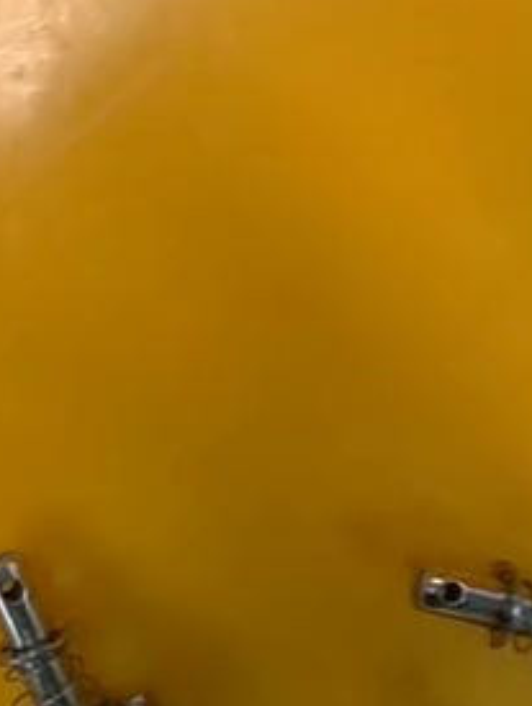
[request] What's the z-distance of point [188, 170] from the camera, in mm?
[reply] 105 mm.
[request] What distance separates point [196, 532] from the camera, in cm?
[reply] 11.2 cm.
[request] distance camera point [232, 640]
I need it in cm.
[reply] 11.5 cm.
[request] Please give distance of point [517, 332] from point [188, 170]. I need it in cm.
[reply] 3.9 cm.
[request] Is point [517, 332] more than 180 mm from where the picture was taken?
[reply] No.
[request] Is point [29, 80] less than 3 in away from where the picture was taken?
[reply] No.
